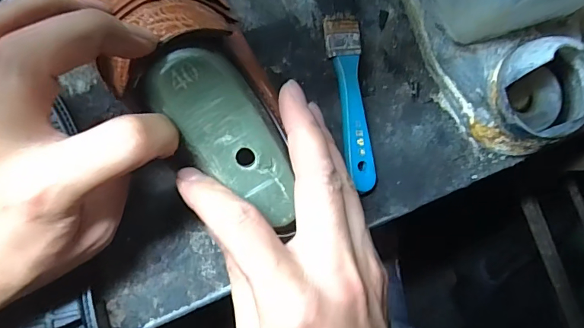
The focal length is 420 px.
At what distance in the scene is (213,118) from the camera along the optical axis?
209 millimetres

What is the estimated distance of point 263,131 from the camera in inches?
8.57

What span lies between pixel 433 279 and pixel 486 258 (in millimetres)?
124

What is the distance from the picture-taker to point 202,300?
28.8cm

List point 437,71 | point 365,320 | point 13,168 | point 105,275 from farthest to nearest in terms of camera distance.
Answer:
1. point 437,71
2. point 105,275
3. point 365,320
4. point 13,168

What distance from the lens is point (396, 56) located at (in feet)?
1.048

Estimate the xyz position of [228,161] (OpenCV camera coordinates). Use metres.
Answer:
(-0.032, -0.001, 0.215)

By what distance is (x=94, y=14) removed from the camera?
0.174 meters

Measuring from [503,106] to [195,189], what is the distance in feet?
0.678

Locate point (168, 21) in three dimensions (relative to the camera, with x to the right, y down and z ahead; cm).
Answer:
(-6.0, -6.9, 20.5)

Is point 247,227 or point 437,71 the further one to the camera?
point 437,71

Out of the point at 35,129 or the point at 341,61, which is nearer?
the point at 35,129

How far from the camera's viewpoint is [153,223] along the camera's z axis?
0.285 metres

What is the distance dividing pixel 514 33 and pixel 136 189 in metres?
0.278

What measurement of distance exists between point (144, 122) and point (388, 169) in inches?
7.32

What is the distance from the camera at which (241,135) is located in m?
0.214

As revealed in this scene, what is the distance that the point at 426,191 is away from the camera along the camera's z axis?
314mm

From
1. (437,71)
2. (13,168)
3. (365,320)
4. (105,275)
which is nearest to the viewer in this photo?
(13,168)

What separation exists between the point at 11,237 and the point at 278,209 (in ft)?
0.388

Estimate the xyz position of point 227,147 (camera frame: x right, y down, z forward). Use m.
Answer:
(-0.033, -0.008, 0.214)

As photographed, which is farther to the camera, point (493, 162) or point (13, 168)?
point (493, 162)

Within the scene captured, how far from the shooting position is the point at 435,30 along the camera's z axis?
0.977ft

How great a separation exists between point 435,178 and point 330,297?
6.24 inches
